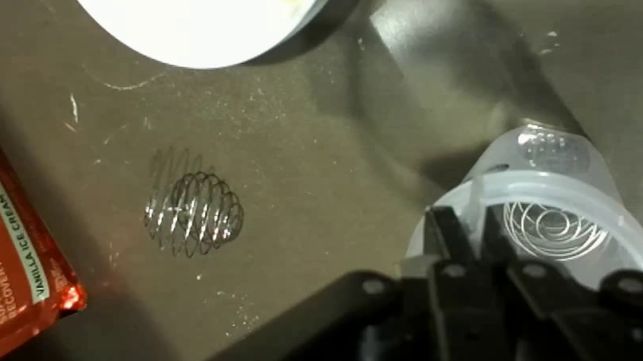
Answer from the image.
Estimate the distance between the camera and the surface at 207,117.
Answer: 38.5 cm
How much farther away does the surface at 187,88 sit than the surface at 237,347?
Answer: 28.2 cm
Compared with the surface at 400,325, is the surface at 385,93 closer to the camera?
Answer: No
Let me know the depth of the surface at 428,322.
Answer: 11.7 cm
What is the distance between the camera and the surface at 171,256?
Answer: 43.9 cm
